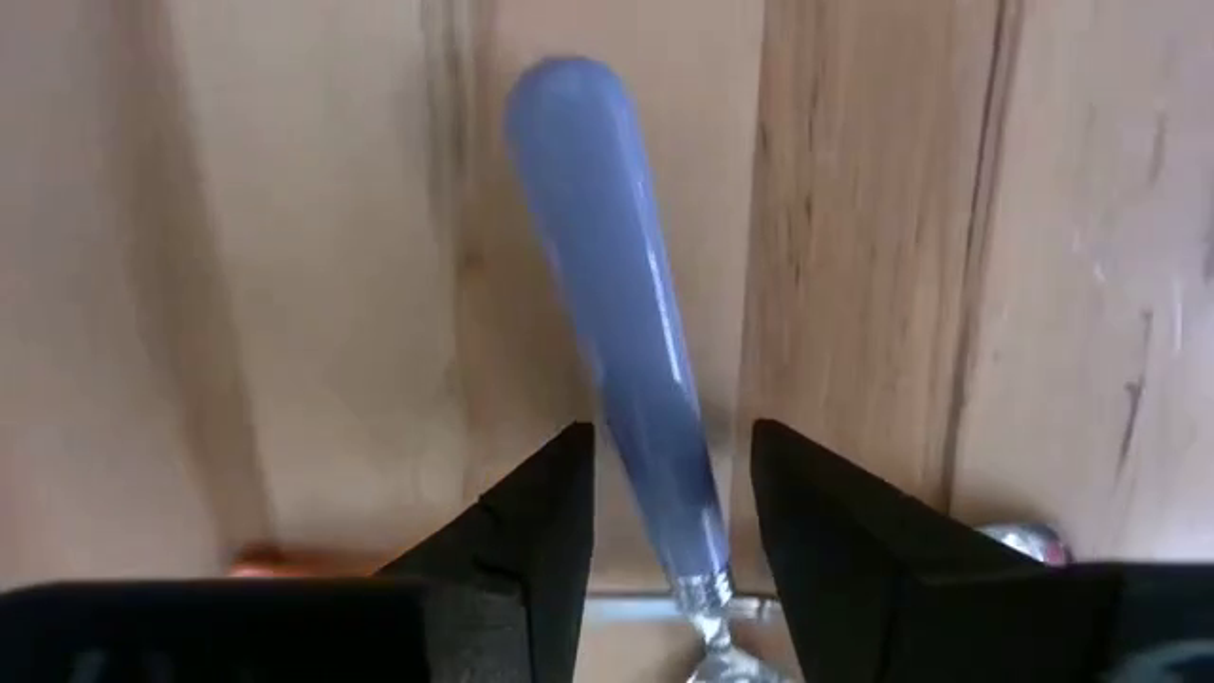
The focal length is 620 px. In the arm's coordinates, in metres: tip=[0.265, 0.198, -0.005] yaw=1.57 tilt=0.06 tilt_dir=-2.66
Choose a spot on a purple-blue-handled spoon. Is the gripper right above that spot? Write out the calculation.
Purple-blue-handled spoon: pixel (571, 116)
Going straight down, the gripper lands at: (678, 446)
Error right in the picture ~ -0.018 m
Error up in the picture ~ 0.055 m
Picture right, in the arm's axes = (cos(yaw), sin(yaw)) = (cos(1.57), sin(1.57)) = (0.001, 1.000)
Picture up, in the arm's axes = (-sin(yaw), cos(yaw)) = (-1.000, 0.001)
Move = error right * picture right + error up * picture up = -0.018 * (0.001, 1.000) + 0.055 * (-1.000, 0.001) = (-0.055, -0.018) m
New position = tip + move = (0.265, 0.198) + (-0.055, -0.018) = (0.210, 0.180) m
Length of the move = sqrt((-0.055)**2 + (-0.018)**2) = 0.058 m
Lined up (within 0.02 m)? 0.058 >= 0.02, so no
